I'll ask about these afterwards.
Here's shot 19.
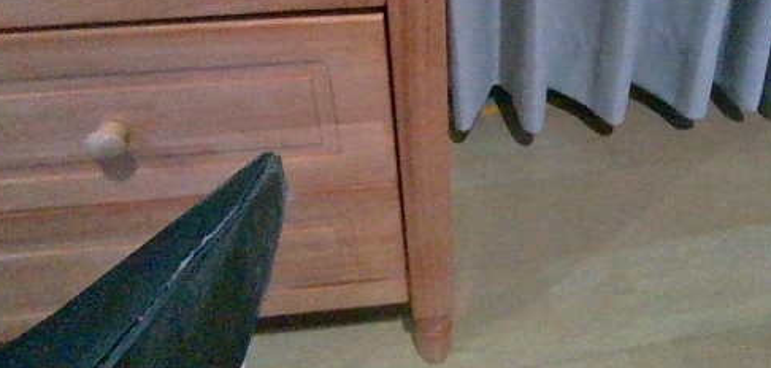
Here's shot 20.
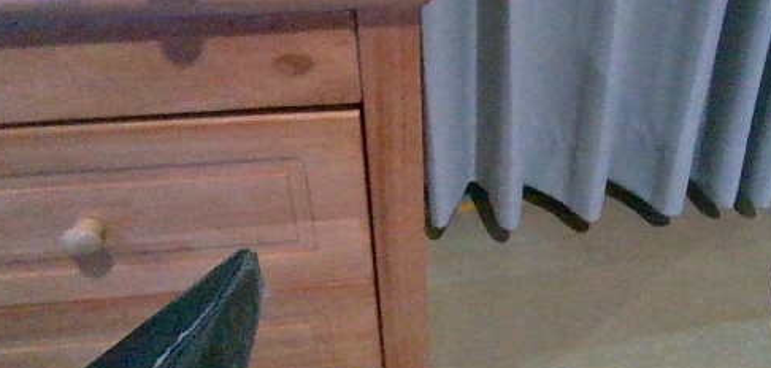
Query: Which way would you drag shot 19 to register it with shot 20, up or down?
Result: Down
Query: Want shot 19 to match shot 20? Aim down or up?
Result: Up
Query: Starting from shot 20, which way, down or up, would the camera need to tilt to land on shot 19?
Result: Down
